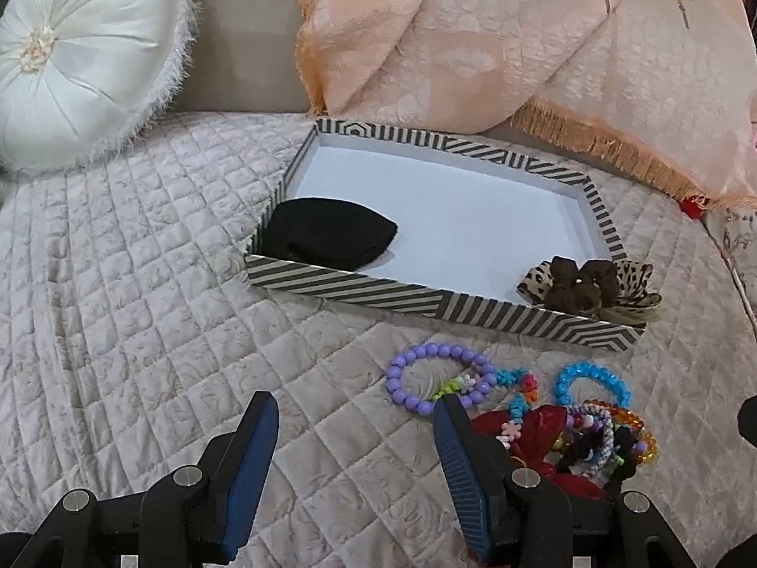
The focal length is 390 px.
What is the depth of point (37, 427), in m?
0.211
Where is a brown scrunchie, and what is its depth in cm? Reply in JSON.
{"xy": [578, 283], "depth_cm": 27.1}
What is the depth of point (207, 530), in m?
0.064
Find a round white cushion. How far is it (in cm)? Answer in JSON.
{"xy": [86, 58], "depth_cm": 32.1}
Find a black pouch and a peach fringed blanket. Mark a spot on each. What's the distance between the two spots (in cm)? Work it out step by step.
Black pouch: at (328, 232), depth ≈ 29.1 cm
Peach fringed blanket: at (518, 23), depth ≈ 35.4 cm
Gap in the image plane ≈ 37.0 cm
Depth gap = 35.4 - 29.1 = 6.3 cm
Total distance = sqrt(gap in the image plane^2 + depth gap^2) = sqrt(37.0^2 + 6.3^2) = 37.5 cm
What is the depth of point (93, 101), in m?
0.349
